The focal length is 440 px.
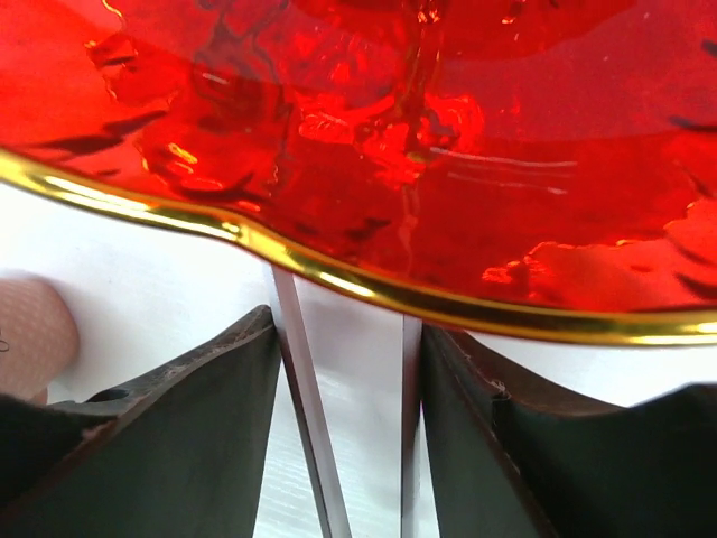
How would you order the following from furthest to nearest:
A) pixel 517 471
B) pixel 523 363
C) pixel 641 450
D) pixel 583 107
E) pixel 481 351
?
pixel 523 363 > pixel 583 107 > pixel 481 351 > pixel 517 471 > pixel 641 450

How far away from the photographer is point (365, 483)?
7.60 inches

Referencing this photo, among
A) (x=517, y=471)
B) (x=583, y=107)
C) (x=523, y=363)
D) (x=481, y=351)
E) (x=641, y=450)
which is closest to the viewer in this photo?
(x=641, y=450)

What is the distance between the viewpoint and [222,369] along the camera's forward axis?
0.091 meters

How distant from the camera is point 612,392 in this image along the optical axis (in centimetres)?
18.0

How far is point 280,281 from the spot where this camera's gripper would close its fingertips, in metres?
0.046

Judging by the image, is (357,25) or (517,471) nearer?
(517,471)

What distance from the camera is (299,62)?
158 mm

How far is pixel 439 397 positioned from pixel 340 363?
86mm

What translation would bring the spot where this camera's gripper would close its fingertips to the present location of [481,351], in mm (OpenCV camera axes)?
(32, 2, -46)

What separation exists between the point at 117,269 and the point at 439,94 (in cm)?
15.1

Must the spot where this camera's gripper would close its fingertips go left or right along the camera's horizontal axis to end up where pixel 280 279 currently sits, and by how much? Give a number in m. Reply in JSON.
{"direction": "left", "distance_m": 0.029}

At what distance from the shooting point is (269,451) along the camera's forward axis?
7.66 inches

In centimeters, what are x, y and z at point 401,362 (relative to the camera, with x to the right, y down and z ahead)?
(1.9, 4.1, 18.5)

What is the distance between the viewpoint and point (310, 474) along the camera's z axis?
7.64 inches

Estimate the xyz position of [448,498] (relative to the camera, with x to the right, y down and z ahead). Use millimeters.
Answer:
(21, 52, 98)

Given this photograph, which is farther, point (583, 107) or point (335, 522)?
point (335, 522)

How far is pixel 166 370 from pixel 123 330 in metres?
0.118

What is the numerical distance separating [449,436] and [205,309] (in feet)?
0.417

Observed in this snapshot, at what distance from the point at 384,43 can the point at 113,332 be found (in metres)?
0.165

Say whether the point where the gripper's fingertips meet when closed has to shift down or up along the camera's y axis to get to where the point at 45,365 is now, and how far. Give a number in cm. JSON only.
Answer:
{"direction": "down", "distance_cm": 2.1}

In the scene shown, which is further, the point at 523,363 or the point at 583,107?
the point at 523,363

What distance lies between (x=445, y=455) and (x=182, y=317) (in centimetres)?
13.3

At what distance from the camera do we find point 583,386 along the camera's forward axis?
181 millimetres

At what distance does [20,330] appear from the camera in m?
0.158

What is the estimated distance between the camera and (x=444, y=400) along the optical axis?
0.100m

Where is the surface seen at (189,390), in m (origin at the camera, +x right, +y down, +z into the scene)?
(-0.030, 0.023, 0.079)
